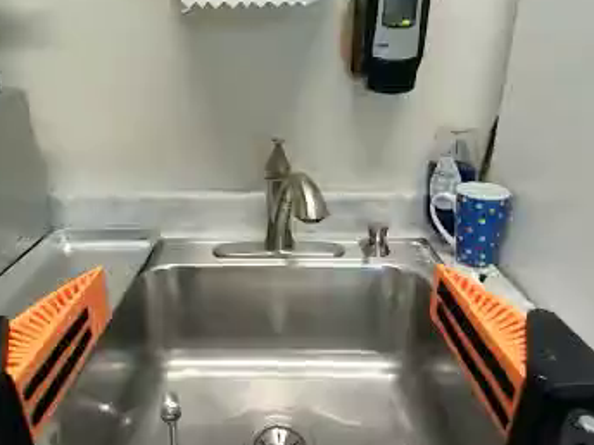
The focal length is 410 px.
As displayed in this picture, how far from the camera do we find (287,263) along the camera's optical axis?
31.65 inches

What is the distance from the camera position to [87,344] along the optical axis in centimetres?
16.4

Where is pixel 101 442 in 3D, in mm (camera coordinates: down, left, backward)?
(308, 276, -587)

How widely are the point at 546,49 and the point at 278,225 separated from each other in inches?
20.85

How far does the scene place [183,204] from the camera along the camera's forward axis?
2.874 ft

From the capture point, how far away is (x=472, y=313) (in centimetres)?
15.3

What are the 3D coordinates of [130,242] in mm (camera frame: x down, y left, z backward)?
(42, 350, -848)

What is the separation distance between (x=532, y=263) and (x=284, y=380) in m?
0.480

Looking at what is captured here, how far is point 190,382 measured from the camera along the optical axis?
0.794 meters

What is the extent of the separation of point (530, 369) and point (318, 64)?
0.758m

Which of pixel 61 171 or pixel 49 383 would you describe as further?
pixel 61 171

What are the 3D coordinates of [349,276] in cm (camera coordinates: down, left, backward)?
(10.2, -9.7, -80.4)

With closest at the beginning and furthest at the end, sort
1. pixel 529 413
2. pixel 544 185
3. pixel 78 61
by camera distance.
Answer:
1. pixel 529 413
2. pixel 544 185
3. pixel 78 61

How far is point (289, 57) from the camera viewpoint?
0.786m

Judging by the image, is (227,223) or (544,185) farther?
(227,223)

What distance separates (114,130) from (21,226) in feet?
0.842

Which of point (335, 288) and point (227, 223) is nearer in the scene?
point (335, 288)

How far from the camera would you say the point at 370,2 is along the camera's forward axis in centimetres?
68.1

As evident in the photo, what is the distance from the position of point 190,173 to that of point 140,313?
30.4 centimetres

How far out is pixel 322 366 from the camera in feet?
2.707

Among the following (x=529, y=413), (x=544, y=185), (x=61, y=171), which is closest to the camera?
(x=529, y=413)

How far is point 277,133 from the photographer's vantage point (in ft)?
2.788

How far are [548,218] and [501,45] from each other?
1.147ft
